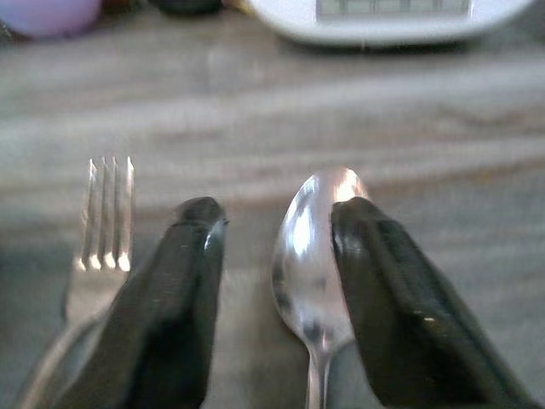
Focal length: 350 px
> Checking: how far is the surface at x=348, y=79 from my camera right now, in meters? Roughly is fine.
0.28 m.
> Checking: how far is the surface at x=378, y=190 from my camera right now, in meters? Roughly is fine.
0.17 m.
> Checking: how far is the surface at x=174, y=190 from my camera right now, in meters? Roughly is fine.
0.18 m.
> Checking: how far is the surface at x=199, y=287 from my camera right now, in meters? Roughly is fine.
0.07 m.
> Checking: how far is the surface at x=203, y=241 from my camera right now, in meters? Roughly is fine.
0.08 m.
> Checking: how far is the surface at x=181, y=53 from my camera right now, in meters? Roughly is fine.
0.37 m.
